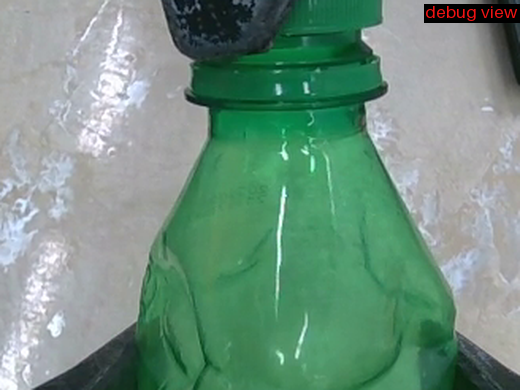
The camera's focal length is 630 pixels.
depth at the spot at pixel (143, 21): 300 millimetres
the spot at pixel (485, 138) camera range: 309 millimetres
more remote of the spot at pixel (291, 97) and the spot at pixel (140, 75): the spot at pixel (140, 75)
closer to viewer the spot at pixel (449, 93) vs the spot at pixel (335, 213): the spot at pixel (335, 213)
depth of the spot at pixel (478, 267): 294 millimetres
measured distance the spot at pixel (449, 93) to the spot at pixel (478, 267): 88 millimetres
